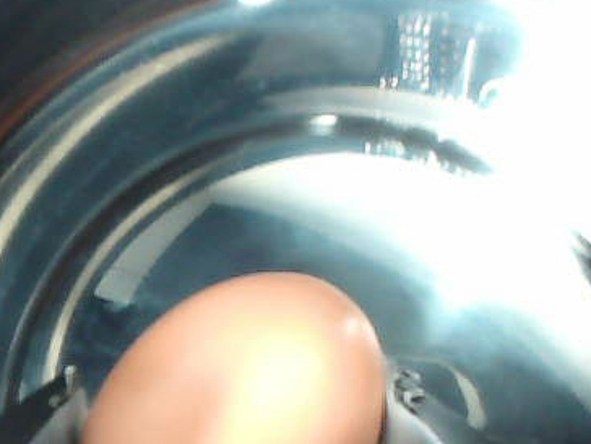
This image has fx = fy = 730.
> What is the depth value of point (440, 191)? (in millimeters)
Roughly 177 mm
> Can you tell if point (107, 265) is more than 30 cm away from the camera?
No
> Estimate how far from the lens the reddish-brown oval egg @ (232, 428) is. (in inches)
Roughly 4.0 in
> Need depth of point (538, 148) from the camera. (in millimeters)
Roughly 165 mm
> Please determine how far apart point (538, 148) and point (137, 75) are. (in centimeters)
Roughly 8.9 cm
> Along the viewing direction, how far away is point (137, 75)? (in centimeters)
Roughly 16.2 cm
